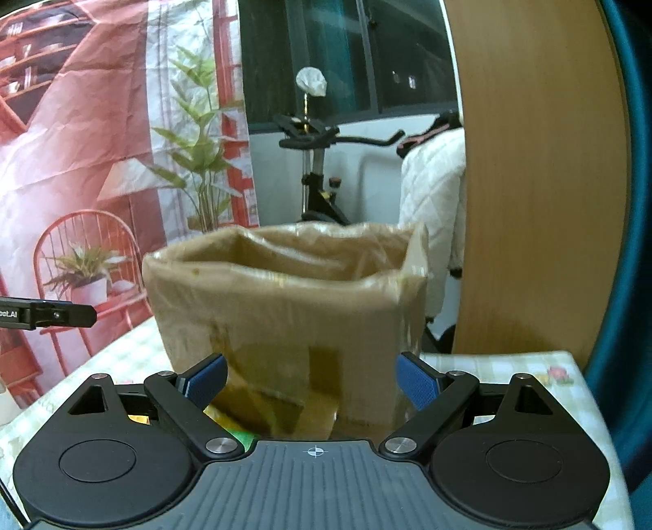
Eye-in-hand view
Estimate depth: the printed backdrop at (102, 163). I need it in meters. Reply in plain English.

The printed backdrop at (102, 163) lies at roughly 0.768 m from the camera.

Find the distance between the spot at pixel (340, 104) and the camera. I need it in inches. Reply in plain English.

The distance from the camera to the spot at pixel (340, 104) is 60.7 in.

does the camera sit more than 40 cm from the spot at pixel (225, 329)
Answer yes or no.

No

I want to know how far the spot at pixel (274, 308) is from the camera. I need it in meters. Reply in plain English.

The camera is separated from the spot at pixel (274, 308) by 0.237 m.

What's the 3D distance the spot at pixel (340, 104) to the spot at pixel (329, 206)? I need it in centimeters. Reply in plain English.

The vector from the spot at pixel (340, 104) to the spot at pixel (329, 206) has a length of 76.6 cm.

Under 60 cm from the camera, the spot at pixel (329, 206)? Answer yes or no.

No

